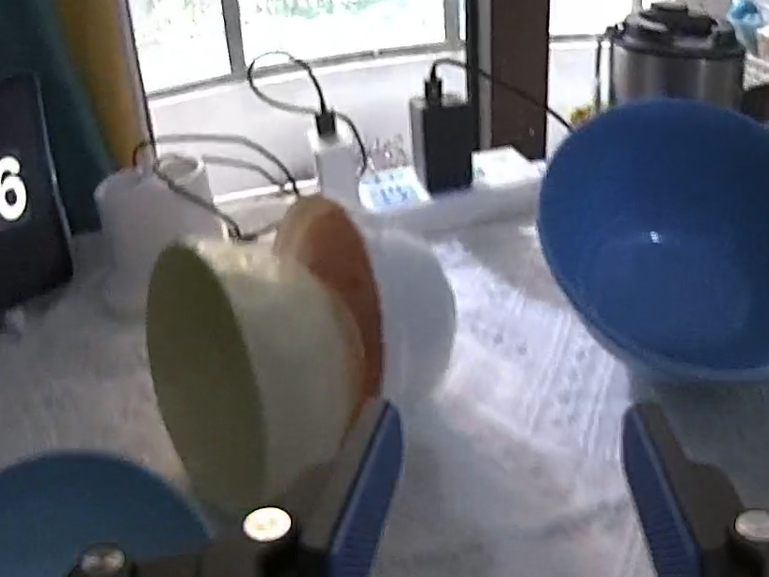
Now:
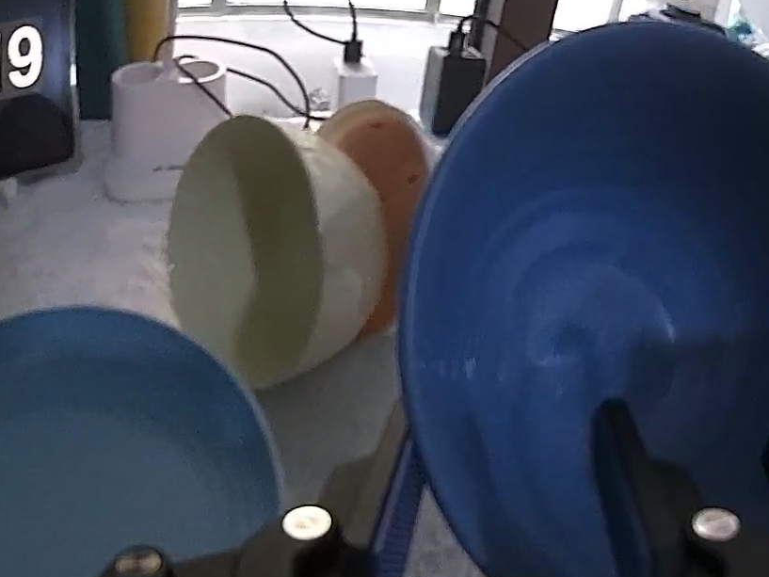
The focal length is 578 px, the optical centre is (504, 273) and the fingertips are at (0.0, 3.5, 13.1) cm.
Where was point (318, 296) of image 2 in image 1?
[262, 426]
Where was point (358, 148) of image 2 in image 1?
[312, 249]
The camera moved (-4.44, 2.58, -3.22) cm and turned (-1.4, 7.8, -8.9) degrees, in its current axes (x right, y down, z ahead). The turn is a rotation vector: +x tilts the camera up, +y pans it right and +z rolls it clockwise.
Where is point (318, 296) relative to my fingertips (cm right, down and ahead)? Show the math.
In image 1: (262, 426)
Lens distortion: too large to triangulate
Depth ~ 19.8 cm
Right of the camera ~ -6.6 cm
Down from the camera ~ 0.8 cm
From the fingertips = (right, down, depth) - fingertips = (-6.6, 0.8, 19.8) - (0.0, 3.5, 13.1) = (-6.6, -2.7, 6.7) cm
If I closed now, would that point be between the fingertips? no
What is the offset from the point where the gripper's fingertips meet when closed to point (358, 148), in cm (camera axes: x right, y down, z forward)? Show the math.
In image 1: (312, 249)
Lens distortion: small
With the camera's turn undone = (312, 249) rotated by (1.4, -7.8, 8.9) degrees = (227, 196)
Disparity in x = 227 - 358 = -131 px
Pixels from centre = 227 - 504 = -277 px
Depth = (focal length * move right - pixels from centre * move ahead) / disparity = (578 * (-4.44) - (-277) * (-3.22)) / (-131) = (-2566.32 - 891.94) / (-131) = -3458.26 / (-131) = 26.4 cm
Right of the camera ~ -7.0 cm
Down from the camera ~ -6.0 cm
From the fingertips = (right, down, depth) - fingertips = (-7.0, -6.0, 26.4) - (0.0, 3.5, 13.1) = (-7.0, -9.5, 13.3) cm
If I closed now, would that point be between the fingertips? no
